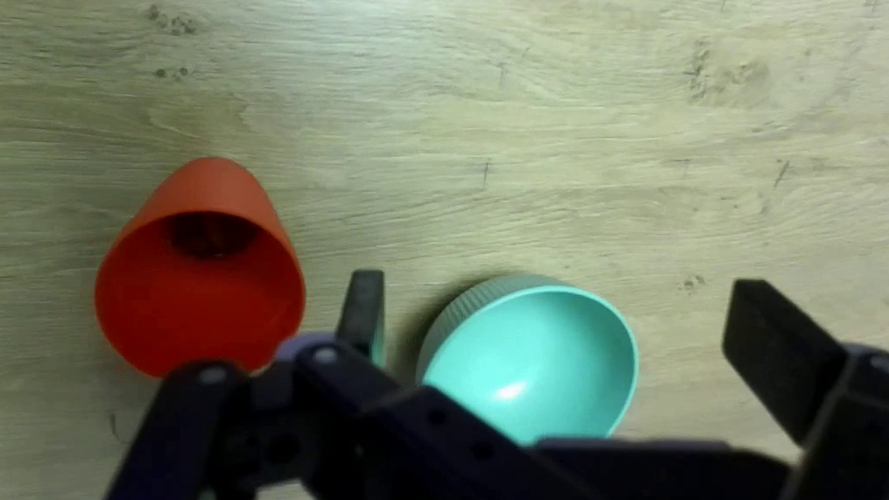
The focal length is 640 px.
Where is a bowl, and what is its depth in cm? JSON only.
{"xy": [540, 360], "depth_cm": 48.4}
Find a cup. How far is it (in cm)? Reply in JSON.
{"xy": [208, 272], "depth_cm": 35.4}
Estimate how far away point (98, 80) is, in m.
0.351
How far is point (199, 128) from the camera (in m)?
0.374
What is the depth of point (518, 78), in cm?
41.5
